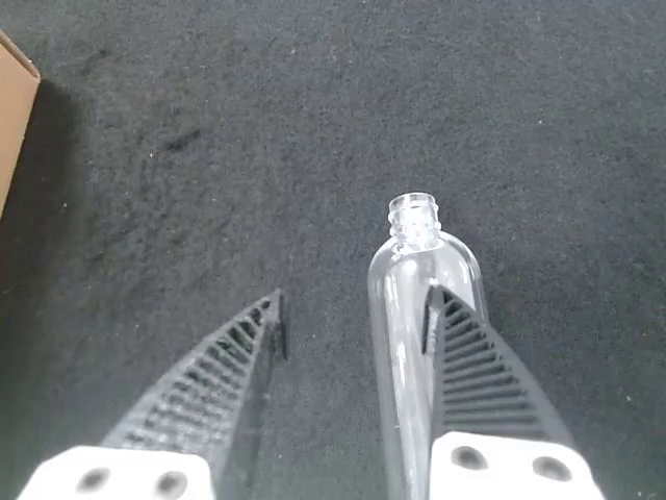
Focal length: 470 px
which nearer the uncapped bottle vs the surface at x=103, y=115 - The uncapped bottle.
